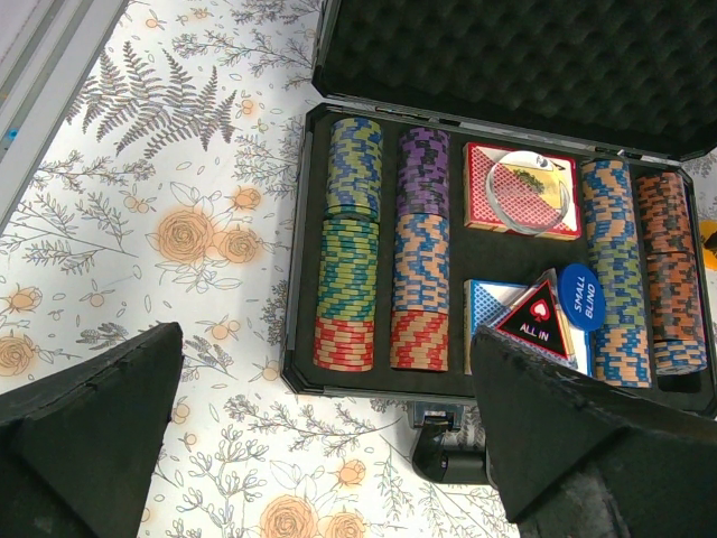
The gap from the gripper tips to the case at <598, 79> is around 33.1 cm.
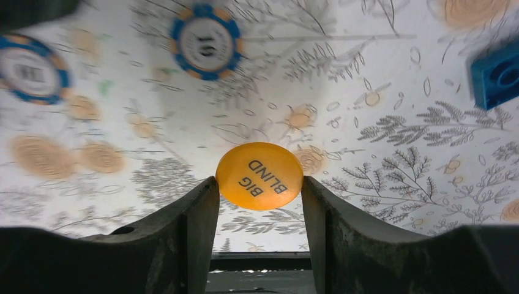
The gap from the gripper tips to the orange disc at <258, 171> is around 1.1 cm.
